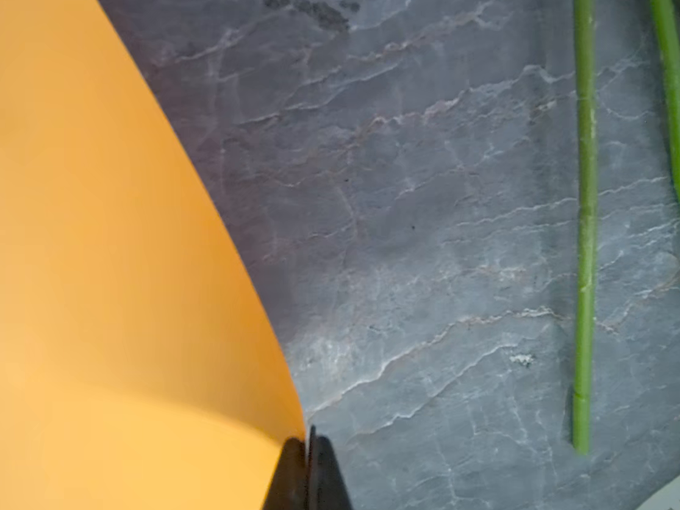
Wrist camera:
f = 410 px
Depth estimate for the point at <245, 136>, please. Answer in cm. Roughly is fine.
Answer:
12
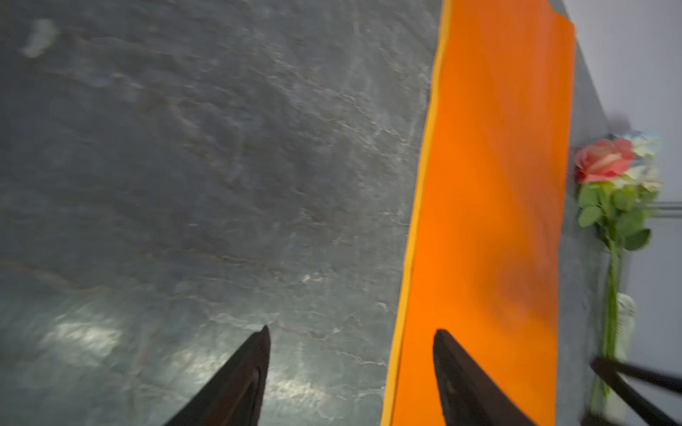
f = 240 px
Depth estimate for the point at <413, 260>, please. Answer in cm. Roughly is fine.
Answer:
21
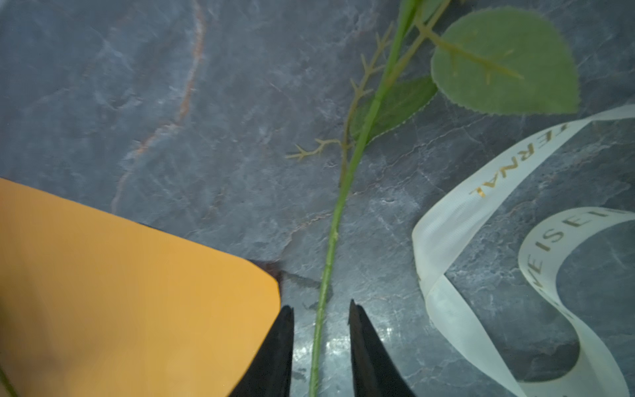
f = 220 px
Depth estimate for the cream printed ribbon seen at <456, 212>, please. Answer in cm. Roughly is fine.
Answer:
12
